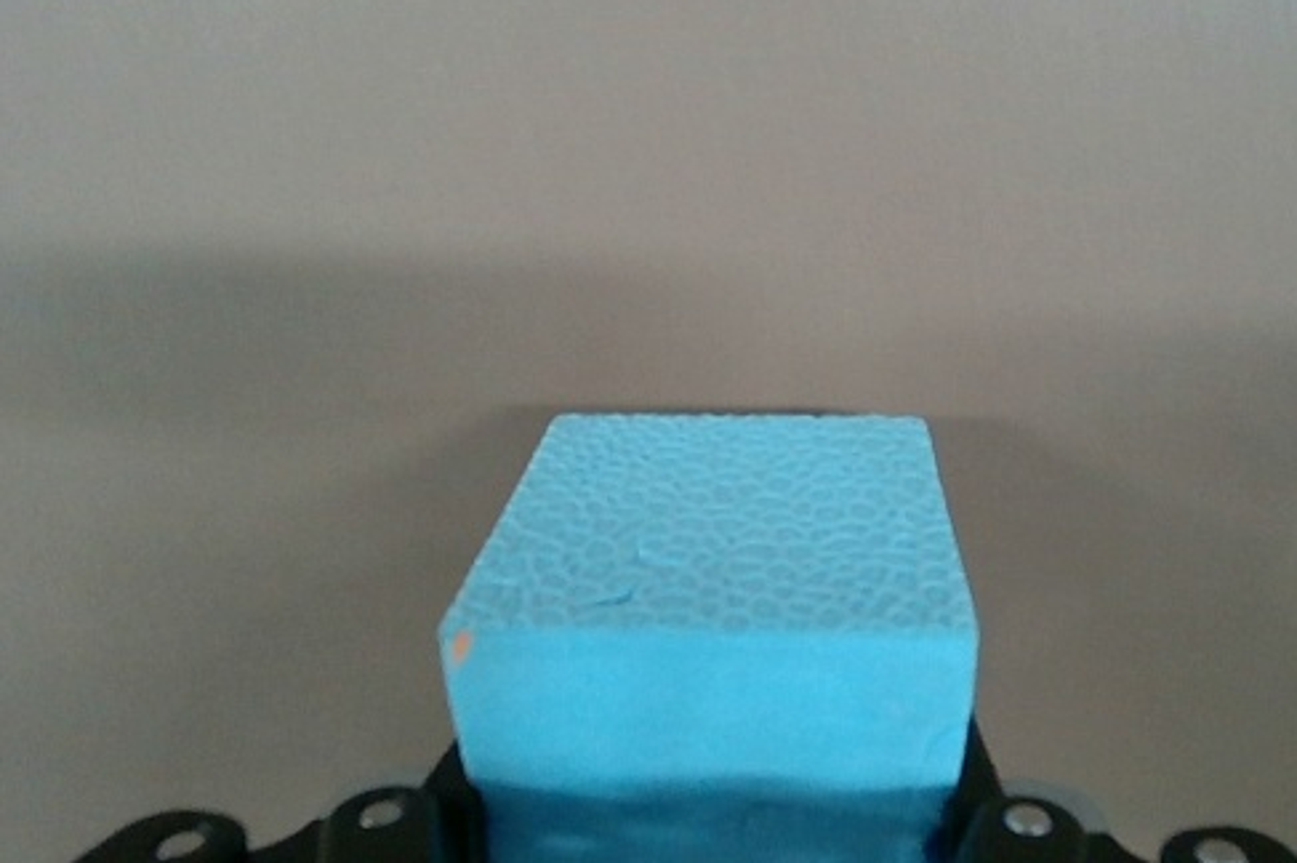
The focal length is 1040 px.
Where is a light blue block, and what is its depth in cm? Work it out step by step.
Position in the image: (709, 632)
Endpoints: (451, 703), (970, 703)
Size in the image = 970 - 451 = 519 px
True size ≈ 5.6 cm
Distance = focal length · true size / size in the image = 1040 · 5.6 / 519 = 11.2 cm
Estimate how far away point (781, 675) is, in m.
0.108
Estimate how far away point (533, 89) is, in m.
0.165
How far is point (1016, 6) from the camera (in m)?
0.161
